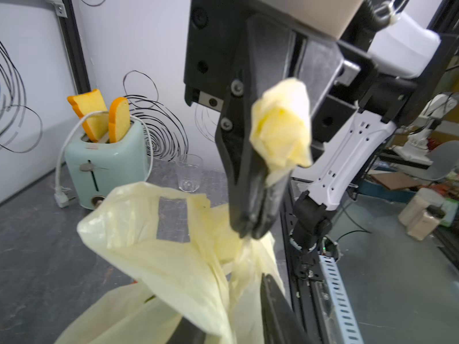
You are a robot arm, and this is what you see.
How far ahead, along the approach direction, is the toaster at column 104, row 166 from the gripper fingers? about 325 mm
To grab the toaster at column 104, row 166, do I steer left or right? left
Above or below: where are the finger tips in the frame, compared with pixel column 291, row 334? above
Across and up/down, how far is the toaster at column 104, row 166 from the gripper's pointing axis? 295 mm to the left / 91 mm down
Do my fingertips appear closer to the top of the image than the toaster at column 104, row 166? no
